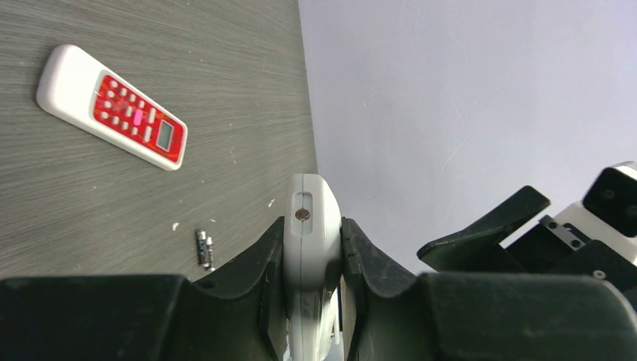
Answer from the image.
[request] Check if the point at (123,153) is closer to camera than the point at (566,116). (yes/no)
[reply] yes
[request] For this image, is the point at (212,179) less than 900mm away from the camera? (yes/no)
[reply] yes
[request] Compute the depth difference, the point at (514,83) minus the point at (523,267). Reply in plain English.
[reply] The camera's distance to the point at (514,83) is greater than its distance to the point at (523,267) by 435mm.
